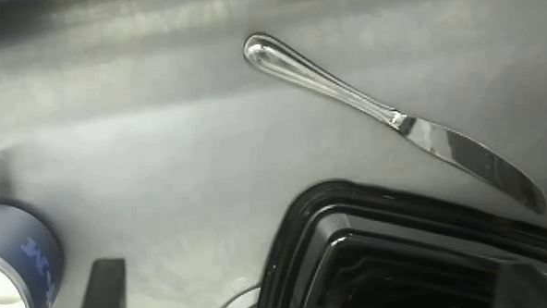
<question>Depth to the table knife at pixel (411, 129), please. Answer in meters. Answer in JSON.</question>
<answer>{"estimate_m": 0.446}</answer>
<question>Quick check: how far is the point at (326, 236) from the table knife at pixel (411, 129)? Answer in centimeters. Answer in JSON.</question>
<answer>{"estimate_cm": 8.6}</answer>
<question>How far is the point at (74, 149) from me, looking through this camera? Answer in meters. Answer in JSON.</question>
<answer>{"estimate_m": 0.437}</answer>
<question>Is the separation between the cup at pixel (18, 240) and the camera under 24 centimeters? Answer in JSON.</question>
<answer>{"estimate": false}</answer>
